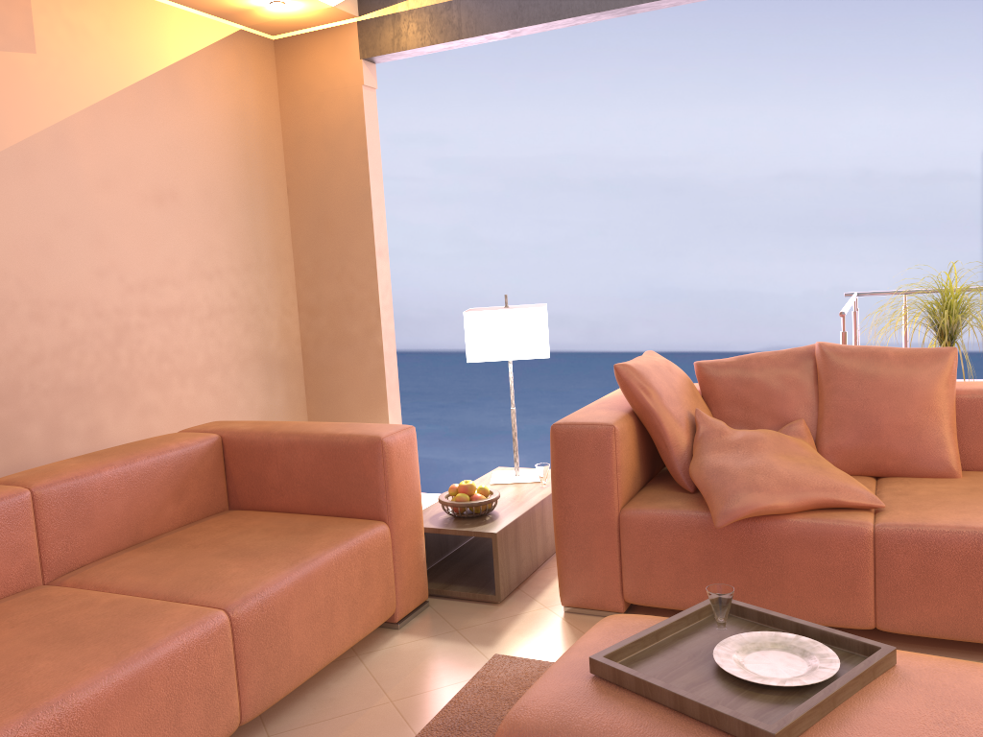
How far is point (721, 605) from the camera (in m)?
1.847
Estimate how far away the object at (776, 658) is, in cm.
169.7
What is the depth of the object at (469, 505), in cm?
321.6
